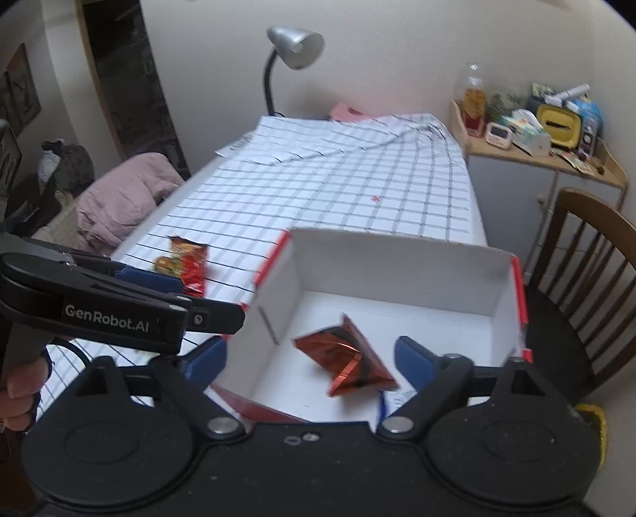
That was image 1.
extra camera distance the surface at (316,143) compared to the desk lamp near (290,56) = 19 centimetres
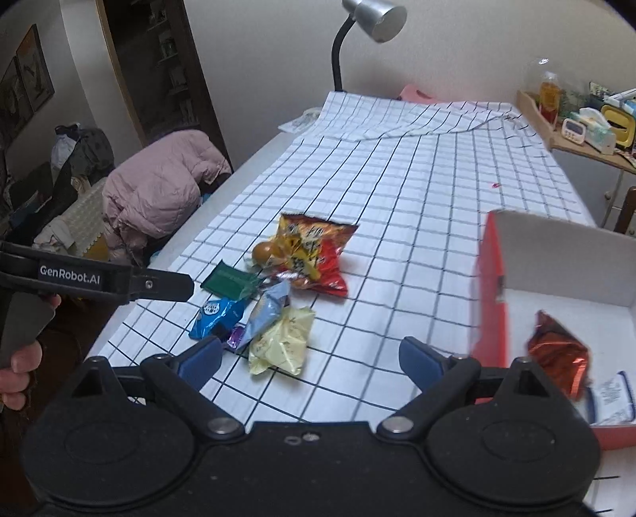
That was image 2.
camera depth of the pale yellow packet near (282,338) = 28 centimetres
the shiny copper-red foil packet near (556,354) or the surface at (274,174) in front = the shiny copper-red foil packet near (556,354)
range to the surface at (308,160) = 64 centimetres
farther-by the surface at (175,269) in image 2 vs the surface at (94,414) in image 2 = 40 centimetres
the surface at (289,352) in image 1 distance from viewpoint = 36 centimetres
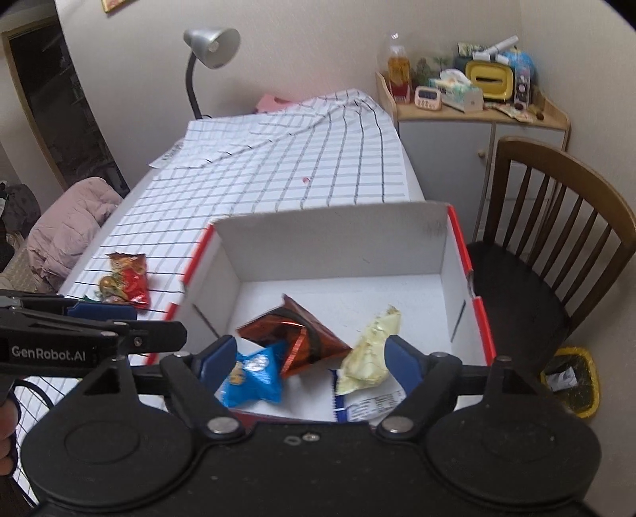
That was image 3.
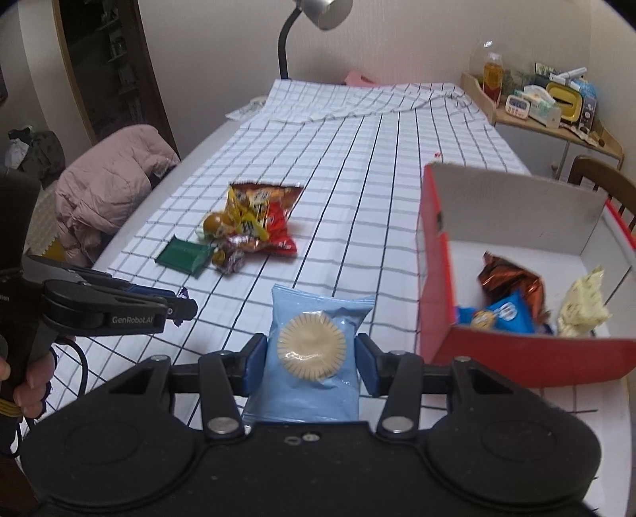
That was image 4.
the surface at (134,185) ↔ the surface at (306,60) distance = 77 centimetres
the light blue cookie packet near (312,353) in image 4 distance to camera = 13 centimetres
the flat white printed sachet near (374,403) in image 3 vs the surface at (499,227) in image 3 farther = the surface at (499,227) in image 3
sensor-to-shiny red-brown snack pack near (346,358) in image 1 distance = 30 centimetres
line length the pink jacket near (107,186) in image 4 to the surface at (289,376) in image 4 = 105 centimetres
